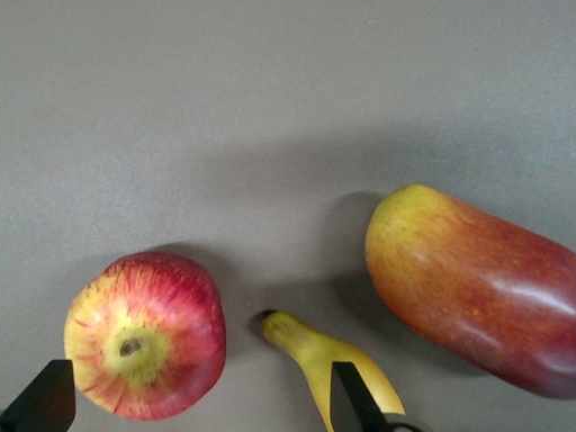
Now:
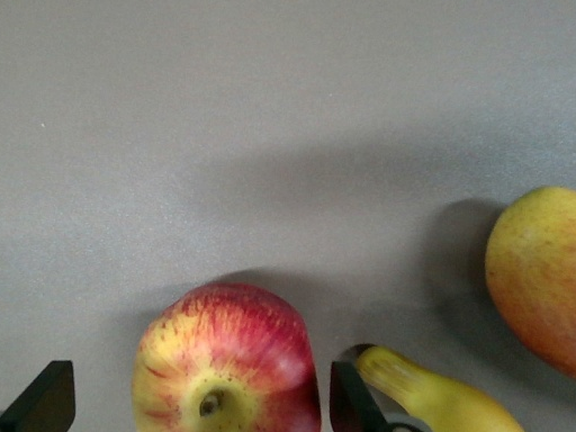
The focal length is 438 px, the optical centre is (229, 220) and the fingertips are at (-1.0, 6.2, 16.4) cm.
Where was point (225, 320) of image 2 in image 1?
[138, 277]
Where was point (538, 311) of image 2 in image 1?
[394, 282]
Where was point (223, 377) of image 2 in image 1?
[139, 325]
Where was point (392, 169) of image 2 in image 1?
[301, 164]
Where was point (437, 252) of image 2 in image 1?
[333, 234]
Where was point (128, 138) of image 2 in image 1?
[74, 123]
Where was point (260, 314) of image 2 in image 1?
[167, 272]
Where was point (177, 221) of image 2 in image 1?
[115, 198]
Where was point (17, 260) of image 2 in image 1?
out of view
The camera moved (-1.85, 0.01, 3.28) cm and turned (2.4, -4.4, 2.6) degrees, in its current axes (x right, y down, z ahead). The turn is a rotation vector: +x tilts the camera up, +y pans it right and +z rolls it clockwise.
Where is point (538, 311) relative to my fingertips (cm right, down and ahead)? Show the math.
In image 1: (394, 282)
Lens distortion: small
Corrected for the turn = (394, 282) rotated by (-2.4, 4.4, -2.6) degrees = (438, 295)
Disparity in x = 438 − 538 = -100 px
Pixels from centre = 438 − 229 = 209 px
Depth = (focal length × move right − pixels from centre × move ahead) / disparity = (438 × (-1.85) − 209 × 3.28) / (-100) = (-810.3 − 685.52) / (-100) = -1495.82 / (-100) = 15.0 cm
Right of the camera = (x − centre x) × depth / focal length = (538 − 229) × 15.0 / 438 = 10.6 cm
Down from the camera = (y − centre y) × depth / focal length = (311 − 220) × 15.0 / 438 = 3.1 cm
From the fingertips = (right, down, depth) − fingertips = (10.6, 3.1, 15.0) − (-1.0, 6.2, 16.4) = (11.6, -3.1, -1.4) cm
If I closed now, would that point be between the fingertips? no
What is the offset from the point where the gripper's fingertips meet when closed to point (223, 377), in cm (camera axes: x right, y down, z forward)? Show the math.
In image 1: (139, 325)
Lens distortion: small
Corrected for the turn = (139, 325) rotated by (-2.4, 4.4, -2.6) degrees = (178, 346)
Disparity in x = 178 − 223 = -45 px
Pixels from centre = 178 − 229 = -51 px
Depth = (focal length × move right − pixels from centre × move ahead) / disparity = (438 × (-1.85) − (-51) × 3.28) / (-45) = (-810.3 − (-167.28)) / (-45) = -643.02 / (-45) = 14.3 cm
Right of the camera = (x − centre x) × depth / focal length = (223 − 229) × 14.3 / 438 = -0.2 cm
Down from the camera = (y − centre y) × depth / focal length = (377 − 220) × 14.3 / 438 = 5.1 cm
From the fingertips = (right, down, depth) − fingertips = (-0.2, 5.1, 14.3) − (-1.0, 6.2, 16.4) = (0.8, -1.1, -2.1) cm
If I closed now, would that point be between the fingertips? maybe
